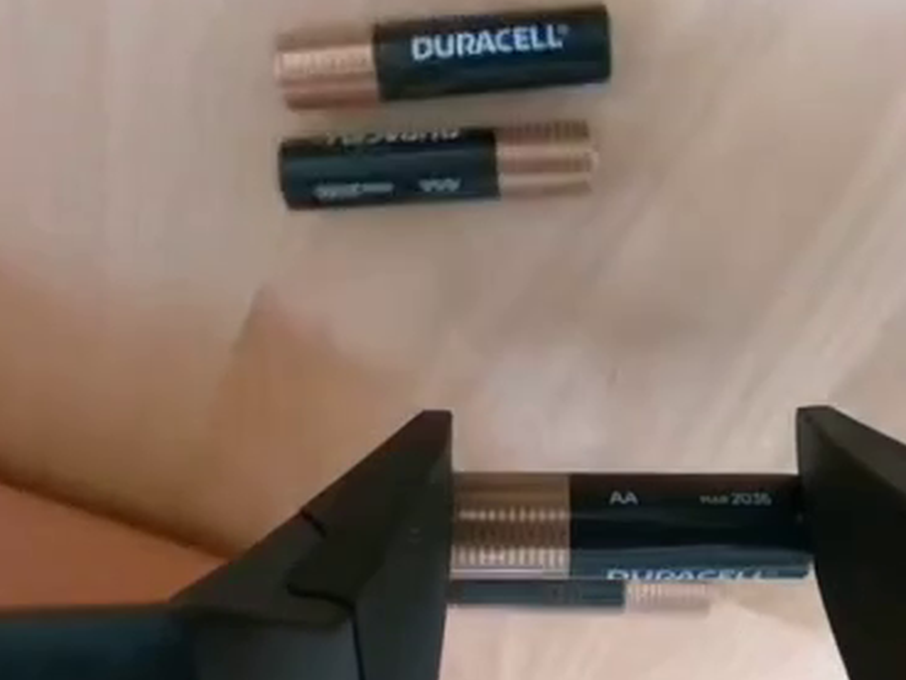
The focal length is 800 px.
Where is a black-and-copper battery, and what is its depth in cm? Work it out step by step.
Position in the image: (425, 57)
Edge pixels: (275, 72), (610, 40)
Size in the image = √((610 - 275)² + (72 - 40)²) = 337 px
Real size ≈ 4.2 cm
Distance = focal length · real size / size in the image = 800 · 4.2 / 337 = 10.0 cm
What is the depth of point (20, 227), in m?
0.116
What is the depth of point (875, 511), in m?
0.083
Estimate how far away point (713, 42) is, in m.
0.106
